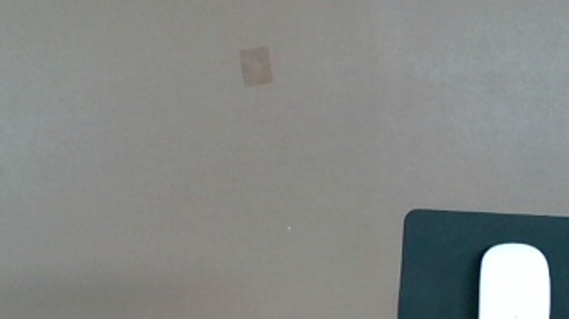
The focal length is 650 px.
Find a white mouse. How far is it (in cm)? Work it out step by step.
Location: (516, 284)
Endpoints: (480, 308), (550, 310)
Span in the image = √((550 − 480)² + (310 − 308)²) = 70 px
Actual span ≈ 5.8 cm
Depth = focal length × actual span ÷ span in the image = 650 × 5.8 ÷ 70 = 53.9 cm
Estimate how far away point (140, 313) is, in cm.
56.5
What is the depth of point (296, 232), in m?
0.552
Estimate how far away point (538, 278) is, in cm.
53.3
